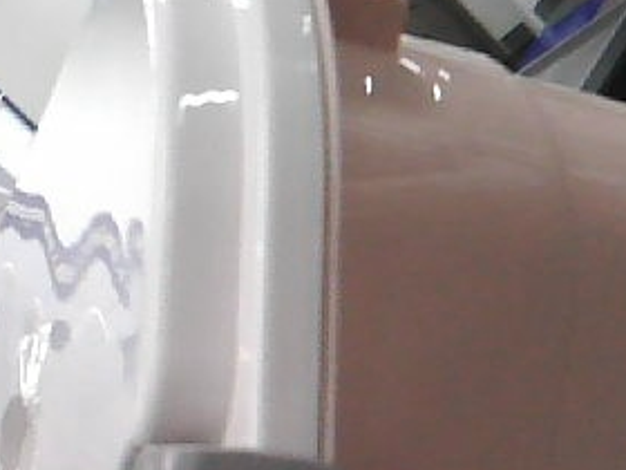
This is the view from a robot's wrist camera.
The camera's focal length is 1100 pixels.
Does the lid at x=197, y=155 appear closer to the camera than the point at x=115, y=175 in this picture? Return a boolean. true
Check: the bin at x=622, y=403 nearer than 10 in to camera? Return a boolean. true
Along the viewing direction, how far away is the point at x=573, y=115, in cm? 19.2 cm
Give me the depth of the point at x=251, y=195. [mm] 127 mm
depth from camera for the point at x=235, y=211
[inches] 5.0 in
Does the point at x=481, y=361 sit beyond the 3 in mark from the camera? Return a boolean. true
